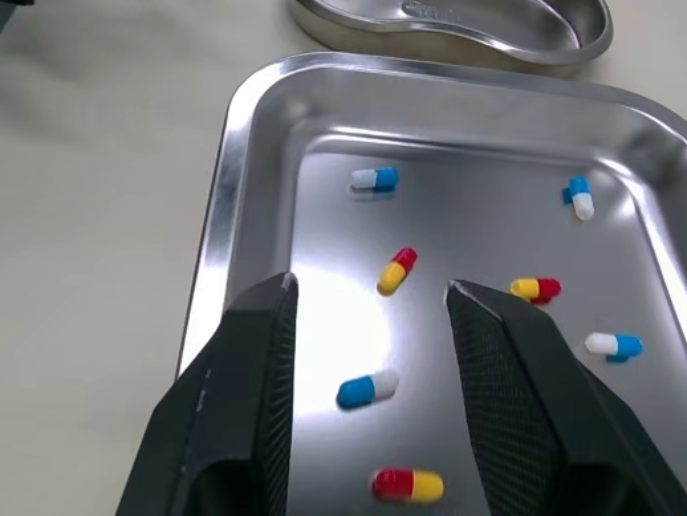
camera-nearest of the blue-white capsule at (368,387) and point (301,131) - The blue-white capsule at (368,387)
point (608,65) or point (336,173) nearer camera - Point (336,173)
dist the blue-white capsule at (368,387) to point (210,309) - 0.06 metres
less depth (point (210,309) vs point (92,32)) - Point (210,309)
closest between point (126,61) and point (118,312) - Point (118,312)
